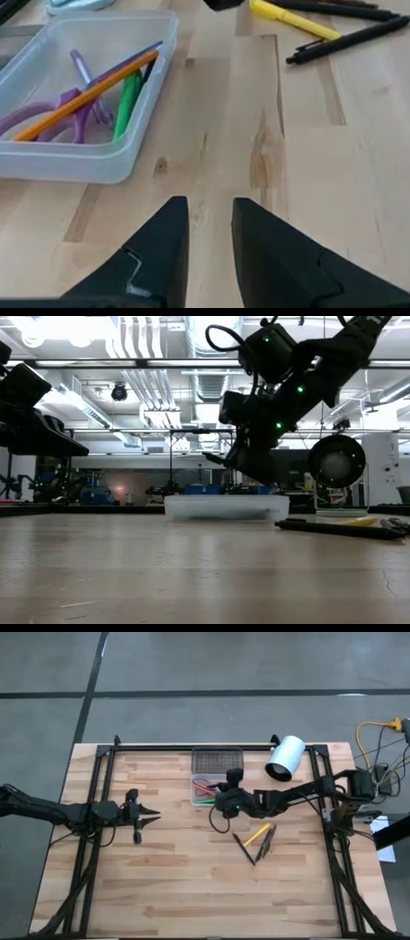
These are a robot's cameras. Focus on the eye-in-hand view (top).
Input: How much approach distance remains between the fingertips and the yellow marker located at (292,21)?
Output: Approximately 33.6 cm.
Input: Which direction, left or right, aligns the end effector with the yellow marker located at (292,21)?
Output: Going by the photo, right.
